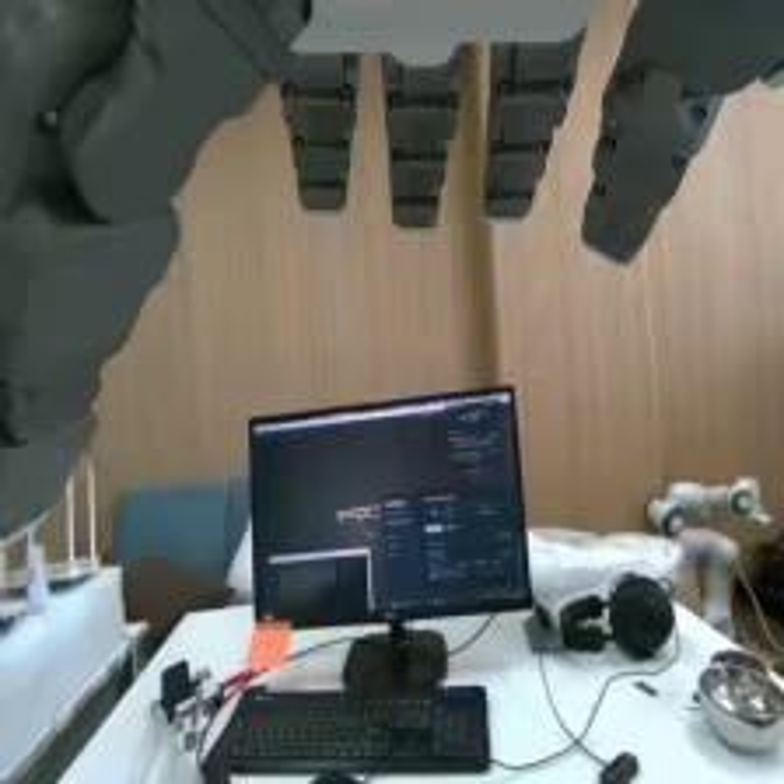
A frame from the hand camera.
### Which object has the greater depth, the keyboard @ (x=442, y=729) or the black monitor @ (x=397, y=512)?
black monitor

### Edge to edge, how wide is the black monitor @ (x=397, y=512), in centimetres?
52.6

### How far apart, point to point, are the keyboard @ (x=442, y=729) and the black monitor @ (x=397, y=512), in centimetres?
30.4

